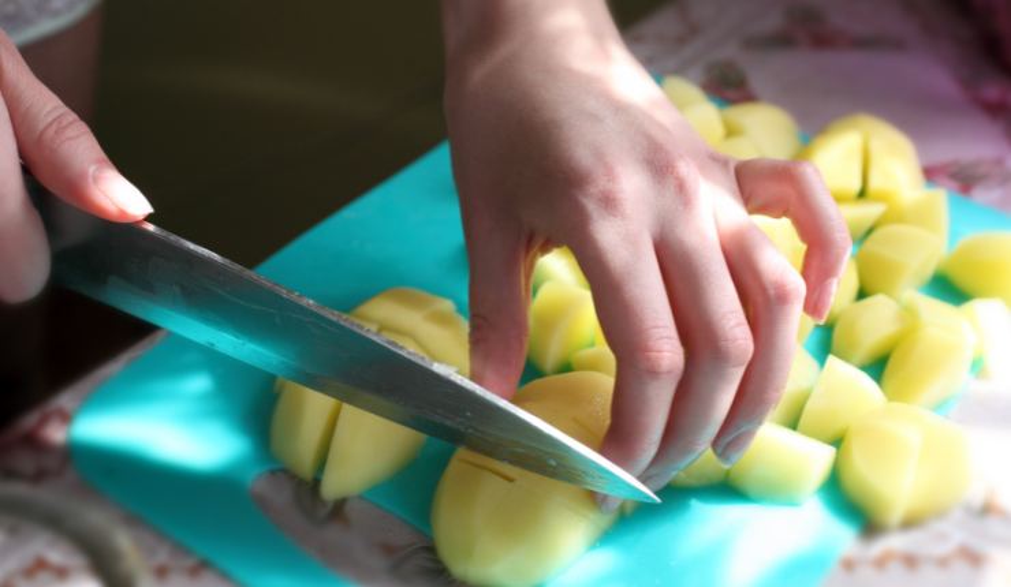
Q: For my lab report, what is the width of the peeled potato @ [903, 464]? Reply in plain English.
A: The width across the peeled potato @ [903, 464] works out to 0.039m.
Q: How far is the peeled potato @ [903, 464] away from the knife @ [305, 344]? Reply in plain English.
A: The distance from the peeled potato @ [903, 464] to the knife @ [305, 344] is 0.181m.
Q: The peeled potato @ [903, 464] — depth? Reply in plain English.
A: The peeled potato @ [903, 464] sits 0.573m from the camera.
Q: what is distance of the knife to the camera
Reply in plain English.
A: The camera sees the knife at a depth of 0.535m.
